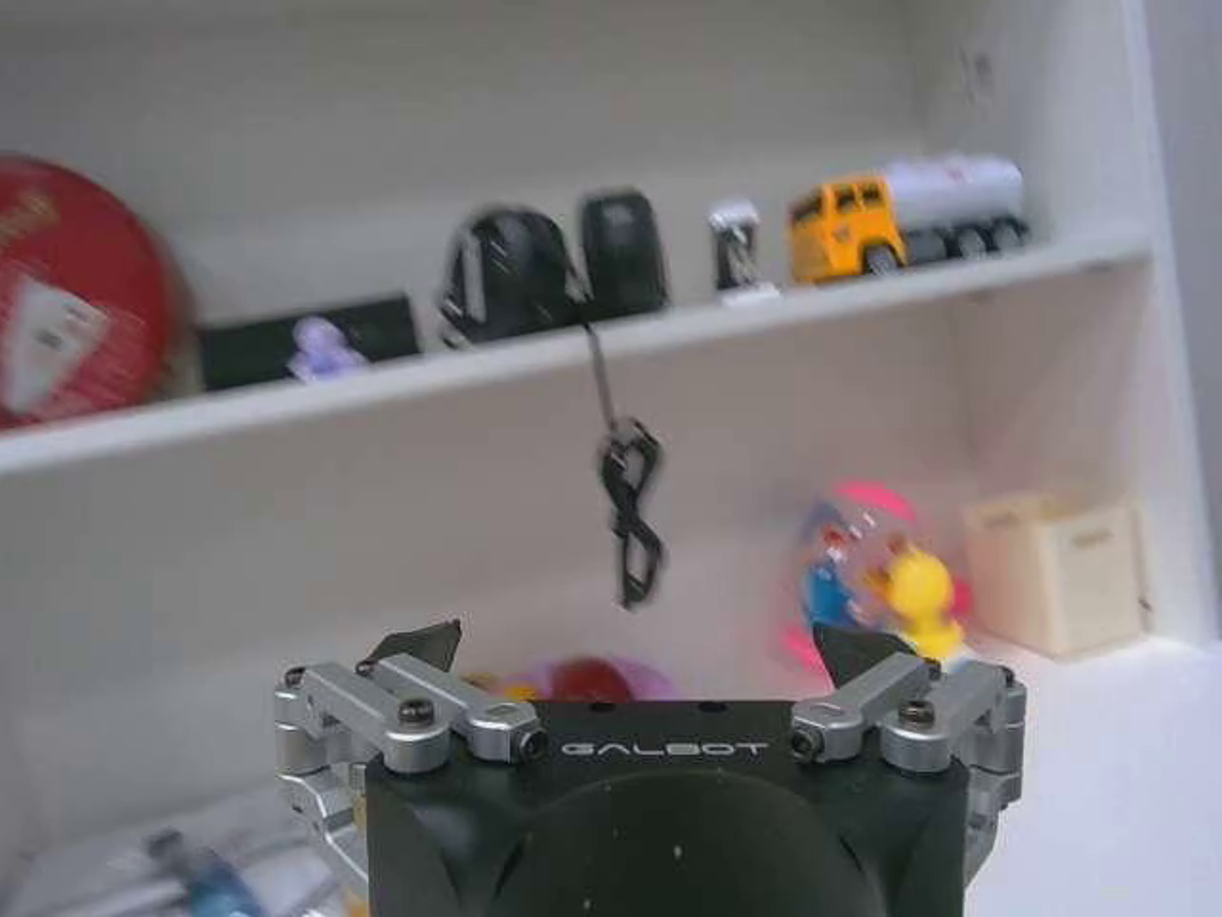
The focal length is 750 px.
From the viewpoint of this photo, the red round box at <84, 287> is 554 mm away.
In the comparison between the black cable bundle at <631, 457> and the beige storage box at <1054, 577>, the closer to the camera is the black cable bundle.
